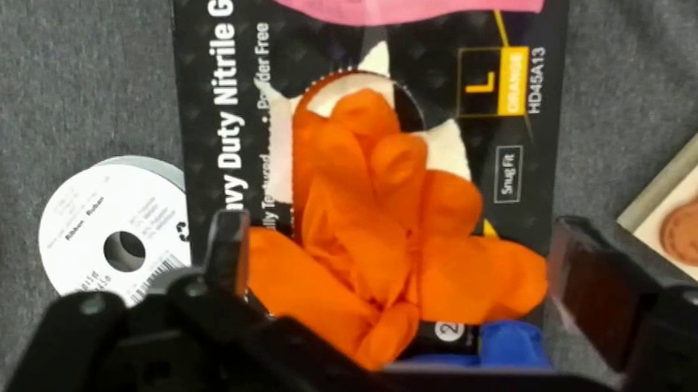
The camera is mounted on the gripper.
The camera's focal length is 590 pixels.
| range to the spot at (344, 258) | 197mm. |
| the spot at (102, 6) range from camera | 250mm. |
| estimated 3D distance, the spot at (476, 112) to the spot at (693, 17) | 111mm. |
